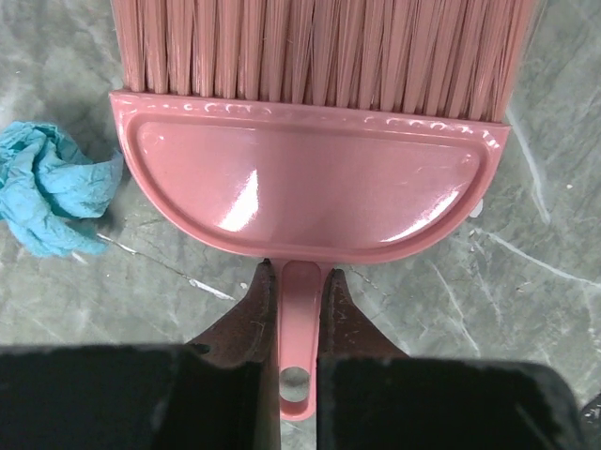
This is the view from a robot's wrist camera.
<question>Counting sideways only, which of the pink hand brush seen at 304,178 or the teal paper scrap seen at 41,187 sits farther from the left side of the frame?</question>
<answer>the pink hand brush</answer>
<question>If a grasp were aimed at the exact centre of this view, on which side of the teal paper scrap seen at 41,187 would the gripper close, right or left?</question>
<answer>right</answer>
